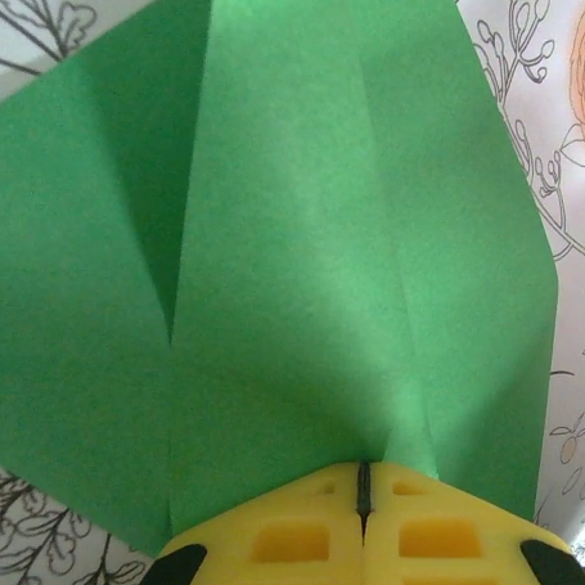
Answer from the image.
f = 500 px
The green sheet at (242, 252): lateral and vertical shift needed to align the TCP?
1.7 cm left and 4.8 cm up.
